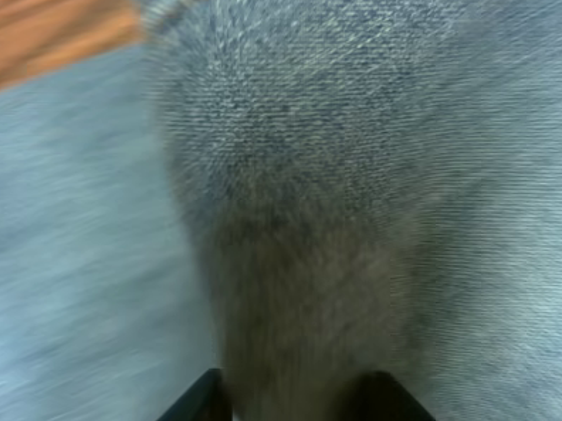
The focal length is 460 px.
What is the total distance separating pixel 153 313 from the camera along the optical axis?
13.6 centimetres

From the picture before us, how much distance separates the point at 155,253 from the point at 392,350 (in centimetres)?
7.3

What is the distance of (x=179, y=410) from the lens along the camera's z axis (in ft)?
0.237

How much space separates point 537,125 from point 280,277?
0.271 feet

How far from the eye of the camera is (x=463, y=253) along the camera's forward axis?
0.407 feet

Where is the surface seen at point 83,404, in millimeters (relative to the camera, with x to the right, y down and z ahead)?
(-60, 59, 138)

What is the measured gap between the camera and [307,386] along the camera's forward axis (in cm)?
12.3

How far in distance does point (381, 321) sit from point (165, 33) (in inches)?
4.05

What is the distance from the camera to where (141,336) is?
0.137 m

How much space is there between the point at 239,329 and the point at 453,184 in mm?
71

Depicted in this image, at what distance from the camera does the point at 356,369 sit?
0.402 ft

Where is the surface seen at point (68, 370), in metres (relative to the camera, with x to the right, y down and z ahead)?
(-0.064, 0.048, 0.139)

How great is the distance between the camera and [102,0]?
140 millimetres

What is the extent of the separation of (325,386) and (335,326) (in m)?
0.016

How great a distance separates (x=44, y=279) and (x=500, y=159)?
0.450 ft

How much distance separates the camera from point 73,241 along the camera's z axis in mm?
140

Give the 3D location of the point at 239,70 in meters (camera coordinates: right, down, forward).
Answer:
(-0.012, -0.040, 0.133)

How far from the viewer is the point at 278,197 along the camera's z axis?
128mm
